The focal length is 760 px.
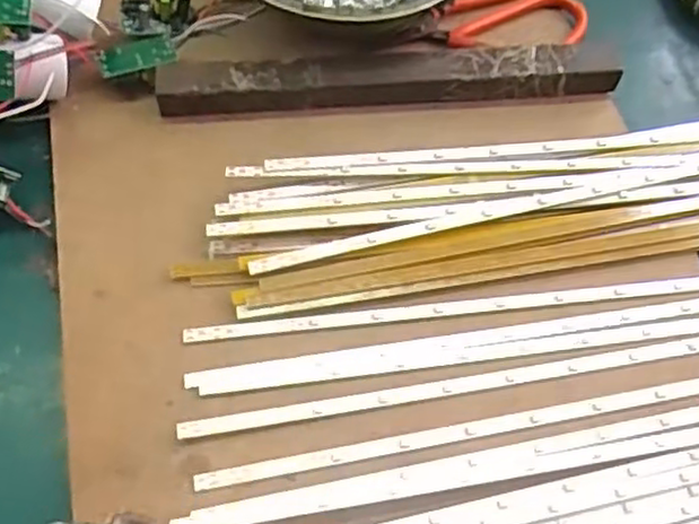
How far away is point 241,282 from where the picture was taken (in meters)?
0.301

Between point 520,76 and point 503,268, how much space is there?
100mm

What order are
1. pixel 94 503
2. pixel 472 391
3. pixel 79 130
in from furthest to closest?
1. pixel 79 130
2. pixel 472 391
3. pixel 94 503

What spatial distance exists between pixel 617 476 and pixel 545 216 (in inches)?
4.22

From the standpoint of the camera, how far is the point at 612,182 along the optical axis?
330 millimetres

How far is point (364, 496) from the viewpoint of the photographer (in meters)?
0.261

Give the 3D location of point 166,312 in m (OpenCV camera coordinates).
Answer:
(-0.072, 0.020, 0.297)

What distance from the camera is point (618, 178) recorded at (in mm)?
331

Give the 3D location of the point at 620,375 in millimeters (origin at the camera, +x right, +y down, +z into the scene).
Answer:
(105, 44, 298)

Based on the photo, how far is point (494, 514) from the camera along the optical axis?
0.264 meters

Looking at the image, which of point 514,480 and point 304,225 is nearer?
point 514,480

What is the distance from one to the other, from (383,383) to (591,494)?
0.272 ft

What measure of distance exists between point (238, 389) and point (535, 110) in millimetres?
199

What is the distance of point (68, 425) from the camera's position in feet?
0.892

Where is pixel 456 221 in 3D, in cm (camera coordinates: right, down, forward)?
(4.4, -1.7, 31.5)

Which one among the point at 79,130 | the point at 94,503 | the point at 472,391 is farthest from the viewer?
the point at 79,130

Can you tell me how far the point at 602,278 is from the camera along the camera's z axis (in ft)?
1.035

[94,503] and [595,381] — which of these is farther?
[595,381]

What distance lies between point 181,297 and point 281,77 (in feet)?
0.370

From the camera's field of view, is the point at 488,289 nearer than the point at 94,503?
No

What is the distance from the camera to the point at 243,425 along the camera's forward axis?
0.276 meters

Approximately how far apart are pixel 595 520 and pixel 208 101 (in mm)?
232

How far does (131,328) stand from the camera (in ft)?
0.959
